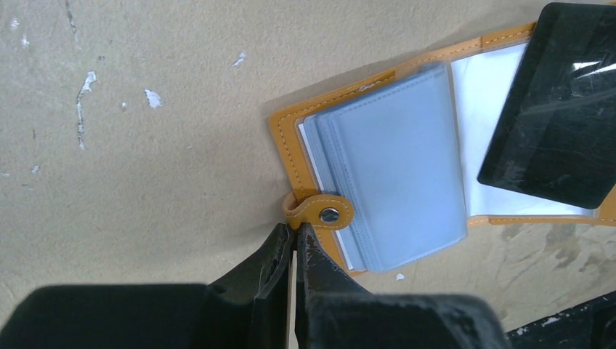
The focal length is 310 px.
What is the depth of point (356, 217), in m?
0.149
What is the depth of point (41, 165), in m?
0.120
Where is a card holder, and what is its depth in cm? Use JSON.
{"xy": [336, 149], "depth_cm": 13.5}
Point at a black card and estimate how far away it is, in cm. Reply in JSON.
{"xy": [550, 156], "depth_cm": 14.0}
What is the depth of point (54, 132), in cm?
11.7
